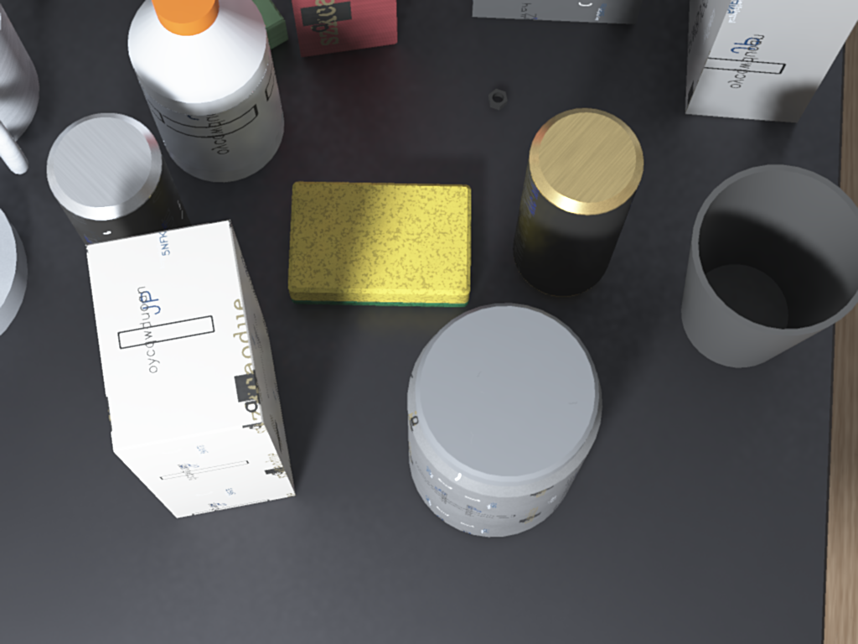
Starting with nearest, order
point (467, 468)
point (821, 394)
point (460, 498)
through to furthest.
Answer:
point (467, 468)
point (460, 498)
point (821, 394)

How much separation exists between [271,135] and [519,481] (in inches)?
10.65

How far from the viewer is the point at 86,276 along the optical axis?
0.819m

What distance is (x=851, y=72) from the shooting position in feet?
5.110

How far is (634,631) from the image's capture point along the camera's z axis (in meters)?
0.767

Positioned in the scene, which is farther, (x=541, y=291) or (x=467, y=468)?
(x=541, y=291)

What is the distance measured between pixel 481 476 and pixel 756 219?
225 mm

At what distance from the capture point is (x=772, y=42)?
2.494 ft

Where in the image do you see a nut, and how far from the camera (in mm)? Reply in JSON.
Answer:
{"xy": [498, 94], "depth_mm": 849}

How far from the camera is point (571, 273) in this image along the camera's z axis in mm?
776

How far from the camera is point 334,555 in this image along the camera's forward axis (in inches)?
30.61

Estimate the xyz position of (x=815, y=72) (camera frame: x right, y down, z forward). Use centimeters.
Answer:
(20.2, -13.0, 78.7)

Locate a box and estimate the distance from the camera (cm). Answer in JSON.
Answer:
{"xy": [189, 369], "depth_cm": 62.9}

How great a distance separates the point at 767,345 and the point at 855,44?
931mm

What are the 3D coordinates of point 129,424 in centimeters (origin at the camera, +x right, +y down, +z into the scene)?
(-12.3, 4.2, 62.2)

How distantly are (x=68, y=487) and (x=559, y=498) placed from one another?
25.6cm

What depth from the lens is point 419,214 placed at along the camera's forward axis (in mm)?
805

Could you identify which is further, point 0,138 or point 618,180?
point 0,138

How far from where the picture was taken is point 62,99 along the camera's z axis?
849mm
